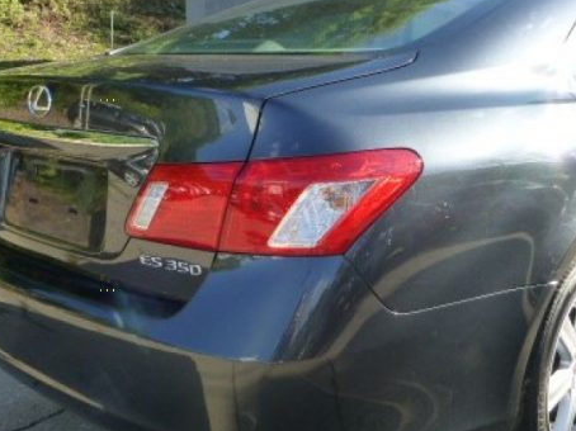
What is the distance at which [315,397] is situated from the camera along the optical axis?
5.32 feet

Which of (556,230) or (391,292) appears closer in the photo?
(391,292)

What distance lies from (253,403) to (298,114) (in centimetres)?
62

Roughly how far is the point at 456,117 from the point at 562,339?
794 millimetres

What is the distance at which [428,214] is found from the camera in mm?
1726

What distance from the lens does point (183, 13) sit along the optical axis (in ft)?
73.5

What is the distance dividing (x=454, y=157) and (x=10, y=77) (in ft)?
4.20

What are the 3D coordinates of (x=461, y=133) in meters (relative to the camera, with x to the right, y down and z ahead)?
(0.42, -0.20, 1.84)

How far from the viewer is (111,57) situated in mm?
2537

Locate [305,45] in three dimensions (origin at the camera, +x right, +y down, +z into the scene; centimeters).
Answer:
(5, -51, 234)

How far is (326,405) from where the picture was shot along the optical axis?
164cm

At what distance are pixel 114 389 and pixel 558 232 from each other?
1189mm

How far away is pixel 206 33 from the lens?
2807 millimetres

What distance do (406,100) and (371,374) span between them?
643 millimetres

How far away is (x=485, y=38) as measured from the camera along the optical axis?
2114 millimetres

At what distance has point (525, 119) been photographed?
1998 mm

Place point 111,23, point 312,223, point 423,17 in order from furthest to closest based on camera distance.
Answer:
point 111,23 → point 423,17 → point 312,223

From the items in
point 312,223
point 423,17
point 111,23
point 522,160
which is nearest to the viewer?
point 312,223

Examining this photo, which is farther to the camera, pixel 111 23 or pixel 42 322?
pixel 111 23

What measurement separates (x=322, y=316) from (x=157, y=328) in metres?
0.37

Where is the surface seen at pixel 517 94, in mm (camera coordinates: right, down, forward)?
(612, -324, 2030)

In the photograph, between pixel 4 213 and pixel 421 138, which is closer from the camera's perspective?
pixel 421 138

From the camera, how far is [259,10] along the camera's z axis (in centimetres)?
298
